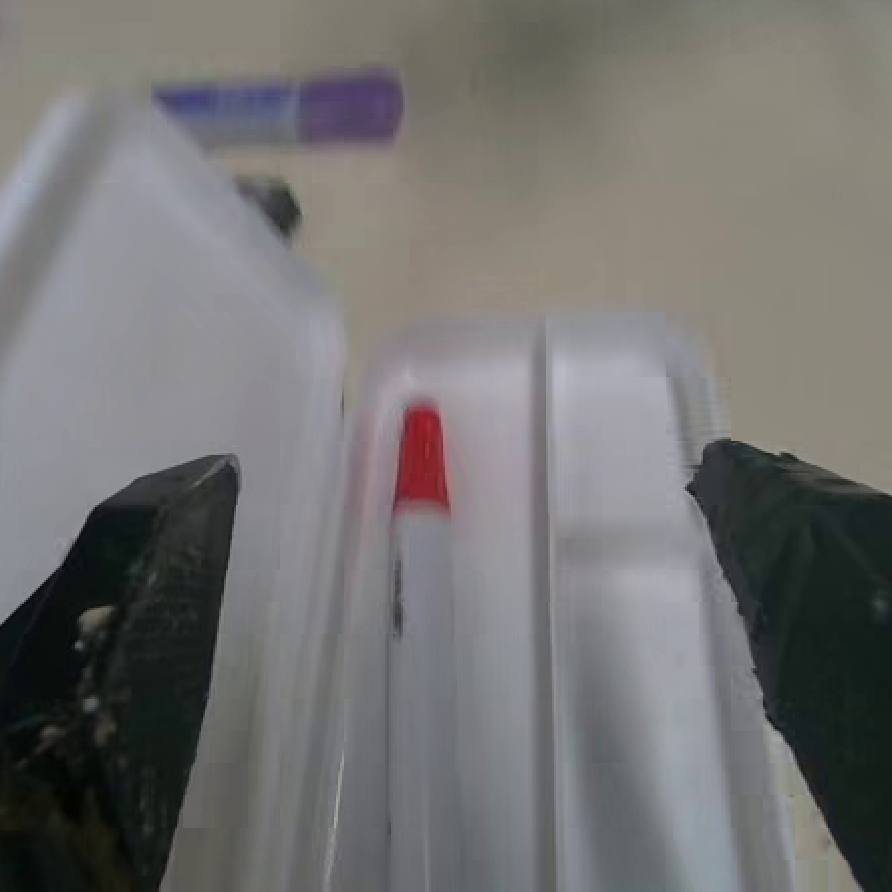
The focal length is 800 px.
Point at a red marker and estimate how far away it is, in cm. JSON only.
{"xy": [423, 729], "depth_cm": 16.3}
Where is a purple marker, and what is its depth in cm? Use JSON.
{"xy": [339, 107], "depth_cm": 29.2}
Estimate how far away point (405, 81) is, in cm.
30.2
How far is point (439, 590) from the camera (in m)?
0.179
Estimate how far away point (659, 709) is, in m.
0.159
